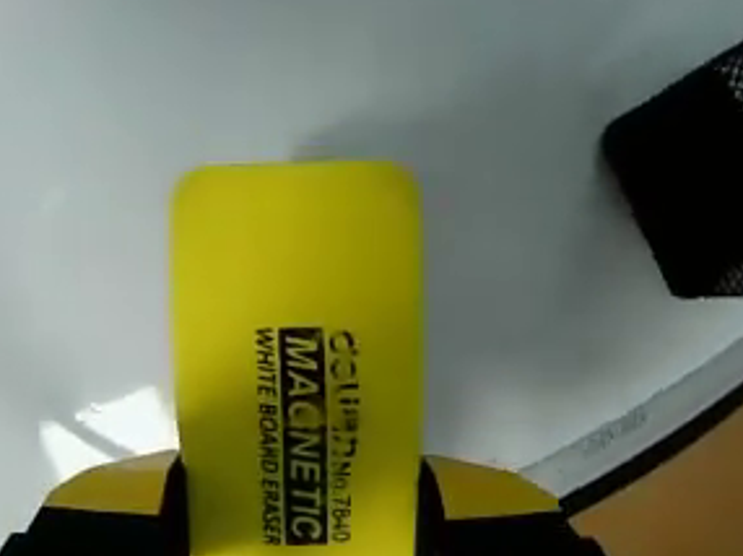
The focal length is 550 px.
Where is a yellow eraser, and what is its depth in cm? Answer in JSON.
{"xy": [297, 258], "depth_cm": 9.5}
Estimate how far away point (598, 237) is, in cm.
17.0
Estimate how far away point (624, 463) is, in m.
0.160
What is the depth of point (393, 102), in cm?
17.8
